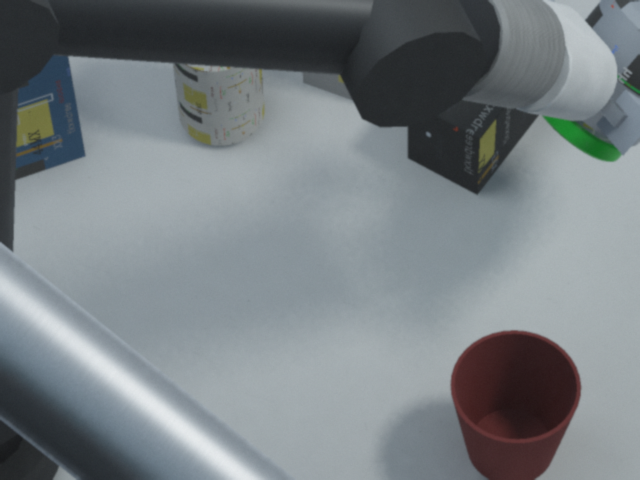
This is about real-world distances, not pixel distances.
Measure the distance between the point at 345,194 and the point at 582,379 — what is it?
241 mm

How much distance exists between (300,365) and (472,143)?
21.2cm

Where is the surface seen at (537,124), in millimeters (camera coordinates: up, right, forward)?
(91, 171, 1961)

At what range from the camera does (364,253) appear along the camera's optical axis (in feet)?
6.226

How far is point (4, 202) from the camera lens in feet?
5.025

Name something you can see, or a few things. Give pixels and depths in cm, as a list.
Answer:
- cup (514,402): 180.9 cm

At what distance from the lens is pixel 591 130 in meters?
1.705

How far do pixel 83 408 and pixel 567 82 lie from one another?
0.471 metres

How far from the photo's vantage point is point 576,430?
1.808 m

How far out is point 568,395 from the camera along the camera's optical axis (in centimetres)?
175.2

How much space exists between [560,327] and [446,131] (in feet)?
0.562

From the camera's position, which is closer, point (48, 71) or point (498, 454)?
point (498, 454)

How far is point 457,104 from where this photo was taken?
1.880 m

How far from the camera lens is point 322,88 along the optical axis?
1.983m

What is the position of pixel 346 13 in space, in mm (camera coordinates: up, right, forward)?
(133, 16, 1468)

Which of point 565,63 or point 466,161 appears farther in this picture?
point 466,161

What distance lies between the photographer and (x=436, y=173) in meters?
1.936
